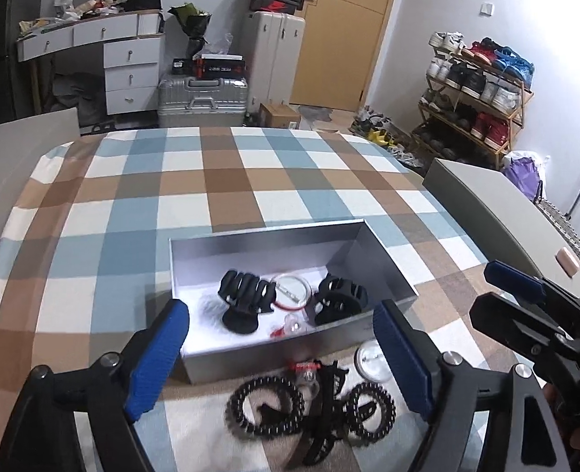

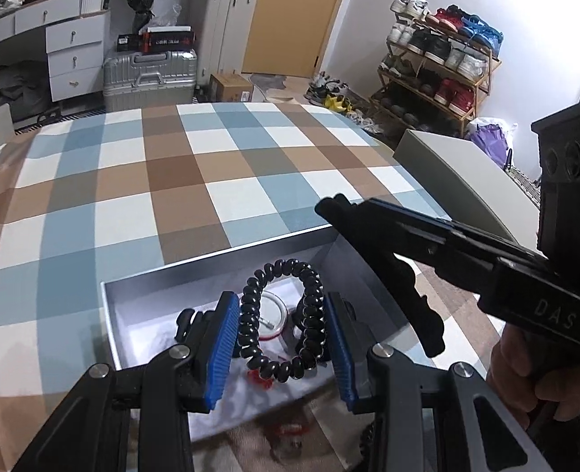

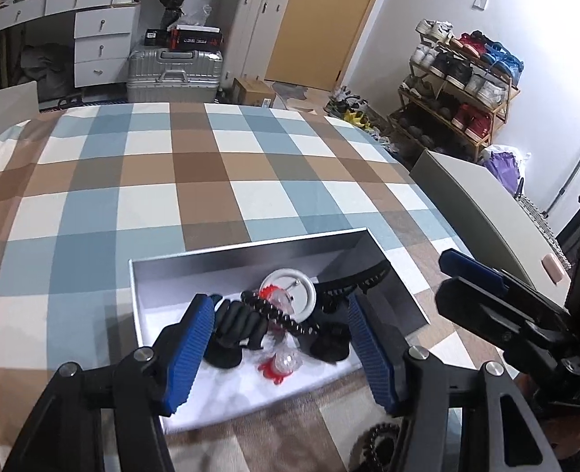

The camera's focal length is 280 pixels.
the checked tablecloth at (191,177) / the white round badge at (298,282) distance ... 0.18 meters
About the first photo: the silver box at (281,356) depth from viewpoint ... 0.18 meters
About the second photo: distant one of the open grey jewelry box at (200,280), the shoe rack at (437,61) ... The shoe rack
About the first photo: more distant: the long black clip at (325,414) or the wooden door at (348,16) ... The wooden door
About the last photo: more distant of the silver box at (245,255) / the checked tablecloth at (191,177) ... The checked tablecloth
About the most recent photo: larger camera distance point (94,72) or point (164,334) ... Point (94,72)
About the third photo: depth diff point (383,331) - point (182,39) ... -0.86 meters
